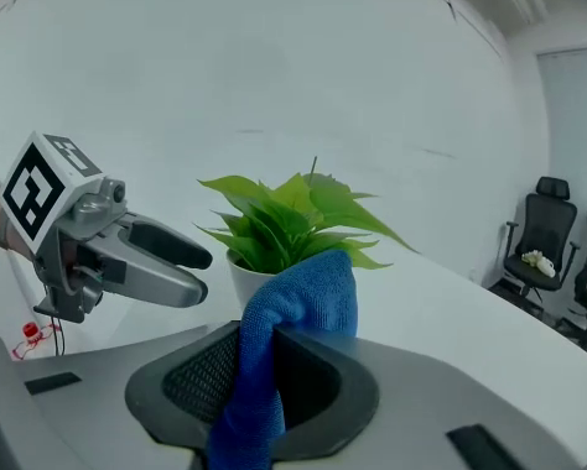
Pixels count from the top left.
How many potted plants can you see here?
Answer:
Just one.
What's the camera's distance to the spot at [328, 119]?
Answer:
19.8 inches
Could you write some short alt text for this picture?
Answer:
A robotic gripper holds a blue cloth in front of a leafy green potted plant, with a second gripper to the left.
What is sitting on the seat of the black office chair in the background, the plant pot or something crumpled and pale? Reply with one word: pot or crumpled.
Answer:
Crumpled
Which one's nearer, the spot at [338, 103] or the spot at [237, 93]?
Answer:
the spot at [237, 93]
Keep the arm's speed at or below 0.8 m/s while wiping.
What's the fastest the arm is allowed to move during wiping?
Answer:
The arm may move at up to 0.8 m/s while wiping.
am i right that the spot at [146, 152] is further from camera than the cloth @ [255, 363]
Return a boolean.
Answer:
true
